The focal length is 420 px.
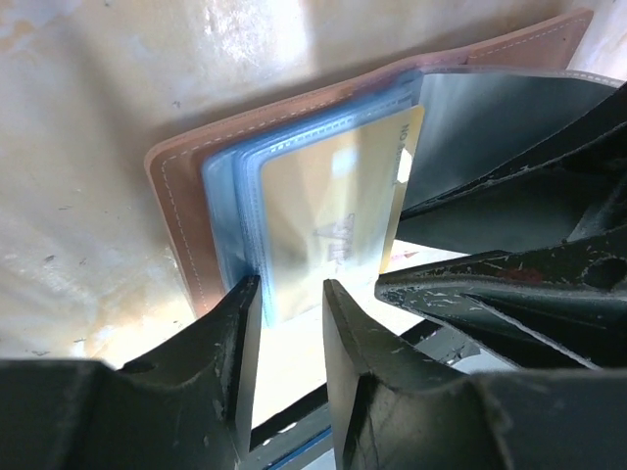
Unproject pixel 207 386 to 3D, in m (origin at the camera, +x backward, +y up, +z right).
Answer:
(-0.063, -0.023, -0.016)

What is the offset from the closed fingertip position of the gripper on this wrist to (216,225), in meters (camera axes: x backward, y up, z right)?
(0.025, 0.022, -0.020)

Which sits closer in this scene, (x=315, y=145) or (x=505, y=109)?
(x=315, y=145)

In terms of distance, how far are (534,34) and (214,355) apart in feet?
0.497

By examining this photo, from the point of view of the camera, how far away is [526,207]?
0.148m

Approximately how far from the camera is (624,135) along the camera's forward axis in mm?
118

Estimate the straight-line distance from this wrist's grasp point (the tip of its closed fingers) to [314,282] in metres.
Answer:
0.022

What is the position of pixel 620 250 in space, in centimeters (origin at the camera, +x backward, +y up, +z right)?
(-10.1, -0.4, 7.1)

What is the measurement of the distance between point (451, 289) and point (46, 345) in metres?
0.130

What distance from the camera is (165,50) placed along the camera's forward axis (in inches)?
3.46

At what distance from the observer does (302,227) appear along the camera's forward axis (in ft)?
0.462

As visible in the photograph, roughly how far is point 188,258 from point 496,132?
0.388 feet

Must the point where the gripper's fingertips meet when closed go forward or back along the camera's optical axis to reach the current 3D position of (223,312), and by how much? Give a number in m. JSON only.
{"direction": "back", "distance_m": 0.043}

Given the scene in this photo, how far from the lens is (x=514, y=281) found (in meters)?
0.121

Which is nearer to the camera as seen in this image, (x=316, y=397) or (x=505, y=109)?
(x=505, y=109)

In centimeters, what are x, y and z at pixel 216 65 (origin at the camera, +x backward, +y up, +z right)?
(-9.6, 3.9, -2.3)

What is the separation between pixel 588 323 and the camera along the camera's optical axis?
13.2cm

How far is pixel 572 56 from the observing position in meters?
0.177

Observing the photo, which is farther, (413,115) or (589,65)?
(589,65)

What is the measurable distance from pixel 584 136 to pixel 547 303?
0.050m

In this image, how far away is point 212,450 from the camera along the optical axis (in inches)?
2.53

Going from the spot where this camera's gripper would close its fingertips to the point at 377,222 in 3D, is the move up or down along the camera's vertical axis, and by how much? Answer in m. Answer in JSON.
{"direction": "up", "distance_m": 0.024}

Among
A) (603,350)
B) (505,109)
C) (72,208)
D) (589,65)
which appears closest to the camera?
(72,208)

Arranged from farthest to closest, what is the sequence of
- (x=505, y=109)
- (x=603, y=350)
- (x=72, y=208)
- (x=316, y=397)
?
1. (x=316, y=397)
2. (x=505, y=109)
3. (x=603, y=350)
4. (x=72, y=208)

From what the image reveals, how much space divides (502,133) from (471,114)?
0.020m

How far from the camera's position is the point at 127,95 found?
0.294ft

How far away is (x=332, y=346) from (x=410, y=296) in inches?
2.17
